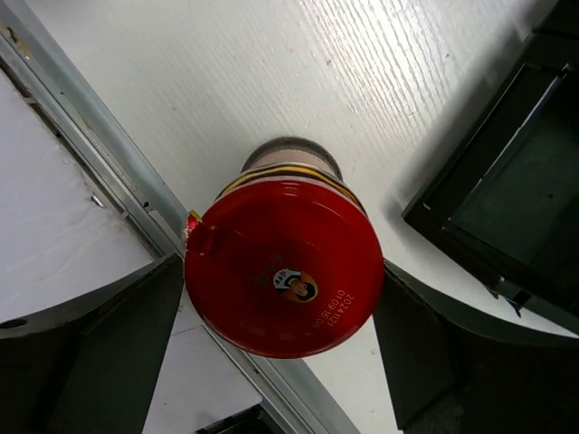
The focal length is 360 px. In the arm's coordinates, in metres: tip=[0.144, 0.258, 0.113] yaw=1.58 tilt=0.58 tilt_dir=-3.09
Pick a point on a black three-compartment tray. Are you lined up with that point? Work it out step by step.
Black three-compartment tray: pixel (507, 200)
Where the gripper would land: (274, 261)
Gap right in the picture ≈ 0.152 m
Gap up in the picture ≈ 0.005 m
Picture right, in the arm's axes = (cos(yaw), sin(yaw)) = (cos(1.58), sin(1.58)) = (-0.009, 1.000)
Picture up, in the arm's axes = (-sin(yaw), cos(yaw)) = (-1.000, -0.009)
Move = gap right × picture right + gap up × picture up = 0.152 × (-0.009, 1.000) + 0.005 × (-1.000, -0.009) = (-0.006, 0.152) m
Target = tip + move = (0.144, 0.258) + (-0.006, 0.152) = (0.138, 0.410) m
Distance to move = √((-0.006)² + 0.152²) = 0.152 m
Lined up (within 0.02 m)? 0.152 ≥ 0.02, so no
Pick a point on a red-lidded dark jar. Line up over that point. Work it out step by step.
Red-lidded dark jar: pixel (285, 272)
Where the gripper would land: (274, 261)
Gap right in the picture ≈ 0.006 m
Gap up in the picture ≈ 0.012 m (as if seen from straight overhead; perspective puts the point's pixel below the landing spot)
Picture right, in the arm's axes = (cos(yaw), sin(yaw)) = (cos(1.58), sin(1.58)) = (-0.009, 1.000)
Picture up, in the arm's axes = (-sin(yaw), cos(yaw)) = (-1.000, -0.009)
Move = gap right × picture right + gap up × picture up = 0.006 × (-0.009, 1.000) + 0.012 × (-1.000, -0.009) = (-0.012, 0.006) m
Target = tip + move = (0.144, 0.258) + (-0.012, 0.006) = (0.132, 0.264) m
Distance to move = √((-0.012)² + 0.006²) = 0.013 m
Lined up before the move (within 0.02 m)? 0.013 < 0.02, so yes
